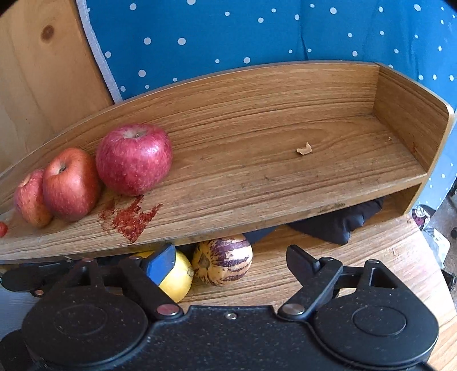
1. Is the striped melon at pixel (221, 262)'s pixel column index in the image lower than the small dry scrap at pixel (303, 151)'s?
Yes.
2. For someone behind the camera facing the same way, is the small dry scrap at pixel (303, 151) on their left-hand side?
No.
